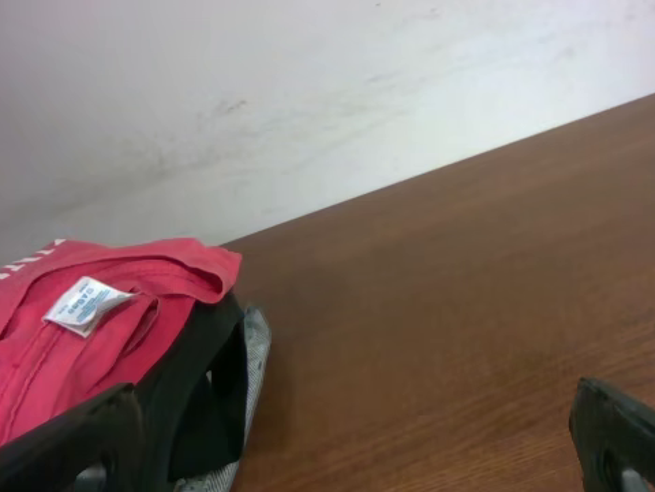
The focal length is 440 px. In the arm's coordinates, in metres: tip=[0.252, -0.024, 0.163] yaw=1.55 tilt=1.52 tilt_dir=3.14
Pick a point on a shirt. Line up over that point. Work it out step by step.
Shirt: at (33, 340)
Spot straight below the gripper: below the picture
Offset right in the picture ≈ -0.184 m
Offset up in the picture ≈ 0.107 m
Picture right, in the arm's axes = (cos(yaw), sin(yaw)) = (cos(1.55), sin(1.55)) = (0.021, 1.000)
Picture up, in the arm's axes = (-sin(yaw), cos(yaw)) = (-1.000, 0.021)
Move = offset right · picture right + offset up · picture up = -0.184 · (0.021, 1.000) + 0.107 · (-1.000, 0.021) = (-0.111, -0.182) m
Goal = tip + move = (0.252, -0.024) + (-0.111, -0.182) = (0.141, -0.206) m
Length of the move = √((-0.111)² + (-0.182)²) = 0.213 m
Lined up already (within 0.02 m)? 0.213 ≥ 0.02, so no
